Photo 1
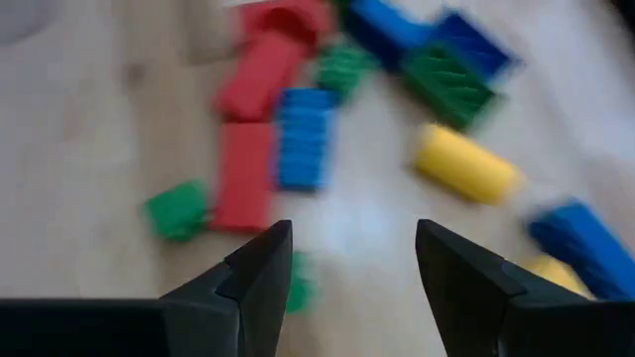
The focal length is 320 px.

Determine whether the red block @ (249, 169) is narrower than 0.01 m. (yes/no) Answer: no
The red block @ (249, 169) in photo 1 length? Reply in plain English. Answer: It's 0.061 m long.
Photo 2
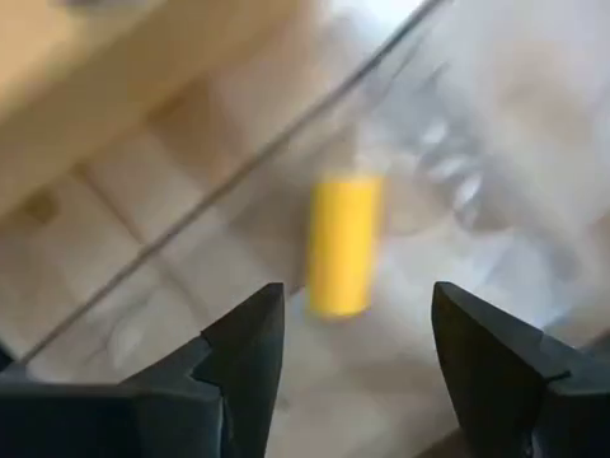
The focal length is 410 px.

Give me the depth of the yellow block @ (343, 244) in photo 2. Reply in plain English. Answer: The depth is 0.205 m.
